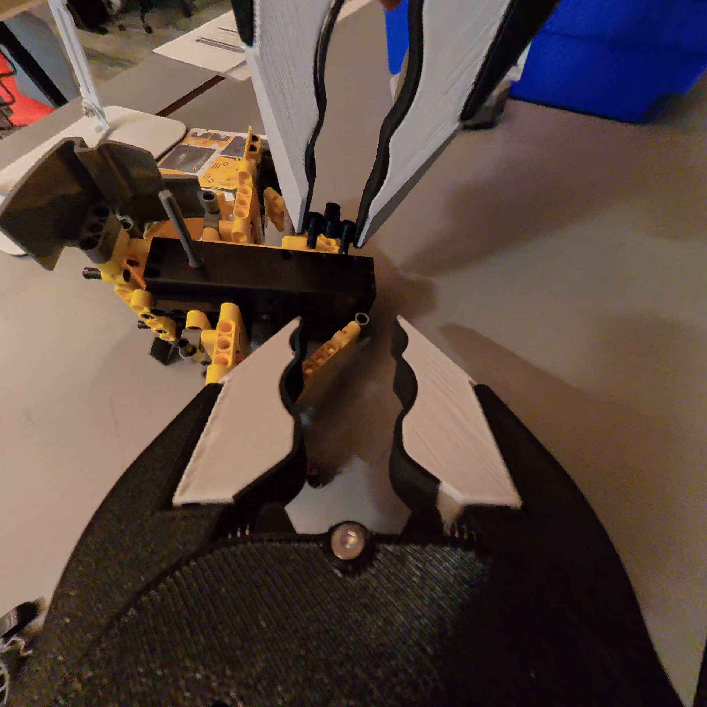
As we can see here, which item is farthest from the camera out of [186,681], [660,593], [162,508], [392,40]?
[392,40]

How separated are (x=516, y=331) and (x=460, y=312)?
36 mm

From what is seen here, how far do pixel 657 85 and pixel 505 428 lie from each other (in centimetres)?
35.1

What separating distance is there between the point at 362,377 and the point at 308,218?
0.312ft

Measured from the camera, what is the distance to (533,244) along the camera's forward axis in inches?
8.57

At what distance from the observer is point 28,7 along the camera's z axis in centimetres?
21.1

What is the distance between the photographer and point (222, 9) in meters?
2.707

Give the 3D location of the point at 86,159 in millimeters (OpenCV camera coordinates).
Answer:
(-97, -70, 108)

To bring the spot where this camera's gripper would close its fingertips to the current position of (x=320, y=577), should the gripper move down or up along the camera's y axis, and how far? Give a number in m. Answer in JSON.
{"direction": "down", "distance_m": 0.050}

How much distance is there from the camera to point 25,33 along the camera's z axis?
123.1 cm

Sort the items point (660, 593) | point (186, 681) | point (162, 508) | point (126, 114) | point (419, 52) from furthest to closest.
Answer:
point (126, 114) → point (660, 593) → point (419, 52) → point (162, 508) → point (186, 681)

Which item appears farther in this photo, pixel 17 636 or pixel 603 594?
pixel 17 636

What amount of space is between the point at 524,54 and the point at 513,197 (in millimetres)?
151

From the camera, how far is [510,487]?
0.213ft

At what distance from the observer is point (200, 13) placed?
8.877 ft

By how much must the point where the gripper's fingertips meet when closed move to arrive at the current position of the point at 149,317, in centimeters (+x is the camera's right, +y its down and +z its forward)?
(-9.8, -0.3, -0.9)

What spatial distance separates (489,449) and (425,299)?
0.484 feet

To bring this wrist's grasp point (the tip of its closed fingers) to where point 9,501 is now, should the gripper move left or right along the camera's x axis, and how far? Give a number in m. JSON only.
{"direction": "left", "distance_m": 0.200}

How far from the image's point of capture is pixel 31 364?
0.216 metres

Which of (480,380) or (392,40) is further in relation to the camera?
(392,40)

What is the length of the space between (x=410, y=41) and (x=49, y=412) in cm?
27.8

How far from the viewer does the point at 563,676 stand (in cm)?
3.9

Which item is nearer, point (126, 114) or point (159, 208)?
point (159, 208)

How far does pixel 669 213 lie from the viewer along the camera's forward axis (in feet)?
0.710

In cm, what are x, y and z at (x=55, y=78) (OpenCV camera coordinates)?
(-142.4, -131.7, 141.9)

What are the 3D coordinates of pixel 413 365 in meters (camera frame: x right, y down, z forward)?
(0.021, 0.004, 0.102)

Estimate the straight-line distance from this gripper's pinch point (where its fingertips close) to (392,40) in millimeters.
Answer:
371
